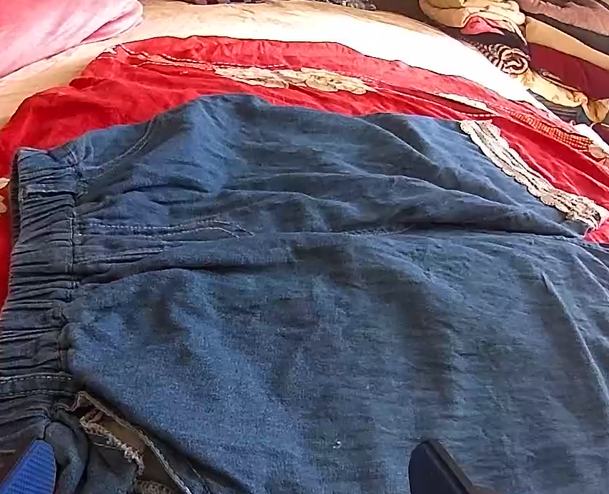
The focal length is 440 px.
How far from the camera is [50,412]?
138 millimetres

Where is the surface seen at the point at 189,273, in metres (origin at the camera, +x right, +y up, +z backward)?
(-0.053, -0.012, -0.200)

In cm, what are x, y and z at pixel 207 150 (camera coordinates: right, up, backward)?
(-6.6, 6.9, -30.0)

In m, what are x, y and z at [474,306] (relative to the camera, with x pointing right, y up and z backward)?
(0.097, -0.030, -0.235)

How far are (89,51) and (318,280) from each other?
2.328 ft

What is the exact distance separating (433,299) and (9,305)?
0.697 feet

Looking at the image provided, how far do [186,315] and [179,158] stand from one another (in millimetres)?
124

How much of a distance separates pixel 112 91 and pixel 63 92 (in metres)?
0.049

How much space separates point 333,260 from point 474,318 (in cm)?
8.5

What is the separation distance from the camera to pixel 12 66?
55.3 centimetres

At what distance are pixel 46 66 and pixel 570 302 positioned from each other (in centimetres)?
75.8

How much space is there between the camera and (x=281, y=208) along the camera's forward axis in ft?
0.868

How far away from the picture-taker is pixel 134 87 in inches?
15.33

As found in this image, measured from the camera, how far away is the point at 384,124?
0.418 m

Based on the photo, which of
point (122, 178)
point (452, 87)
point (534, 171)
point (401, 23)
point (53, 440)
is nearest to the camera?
point (53, 440)

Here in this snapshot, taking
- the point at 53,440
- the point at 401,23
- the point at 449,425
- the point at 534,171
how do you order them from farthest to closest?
the point at 401,23, the point at 534,171, the point at 449,425, the point at 53,440

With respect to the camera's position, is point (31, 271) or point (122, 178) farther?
point (122, 178)

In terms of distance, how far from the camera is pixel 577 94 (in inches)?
61.33

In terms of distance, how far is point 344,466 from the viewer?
0.518 feet

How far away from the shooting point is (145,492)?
0.128 metres

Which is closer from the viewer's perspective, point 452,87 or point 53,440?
point 53,440

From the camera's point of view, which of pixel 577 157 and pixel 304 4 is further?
pixel 304 4

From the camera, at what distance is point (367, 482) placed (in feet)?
0.510
